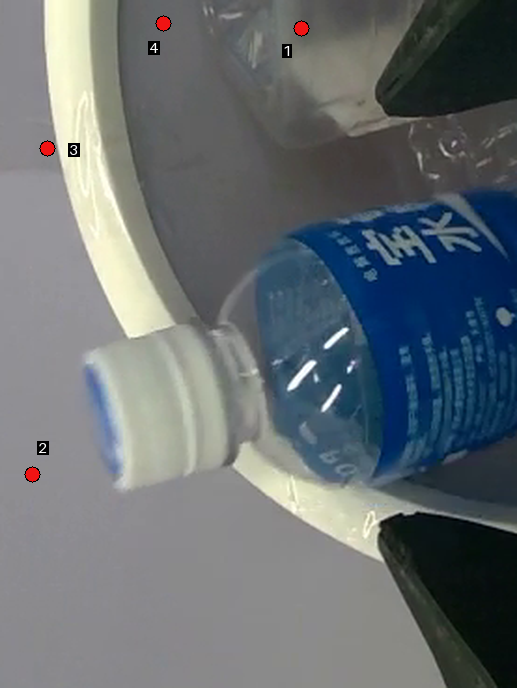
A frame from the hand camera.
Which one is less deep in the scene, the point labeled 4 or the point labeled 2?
point labeled 4
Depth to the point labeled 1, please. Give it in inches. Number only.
8.5
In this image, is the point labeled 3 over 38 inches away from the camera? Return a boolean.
false
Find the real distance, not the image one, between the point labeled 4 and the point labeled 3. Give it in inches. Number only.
12.0
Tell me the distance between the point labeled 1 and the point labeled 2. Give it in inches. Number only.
9.7
